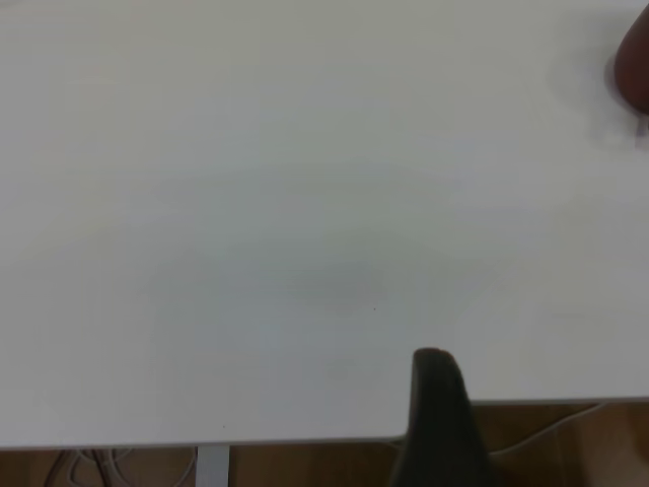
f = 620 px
What is the distance between the camera and the spot at pixel [45, 419]? -> about 0.461 meters
dist the spot at pixel [45, 419] to the spot at pixel [386, 95]? -> about 0.390 meters
depth check: the spot at pixel [521, 300] vs the spot at pixel [386, 95], which is farther -> the spot at pixel [386, 95]
Let me know the depth of the spot at pixel [59, 287]. -> about 0.501 meters
Range to the spot at pixel [144, 411]? -> about 0.462 meters
From this vantage point, how far off is the spot at pixel [575, 172]? -> about 0.539 meters
What distance is the spot at pixel [422, 262] from the camera at? -> about 0.507 meters
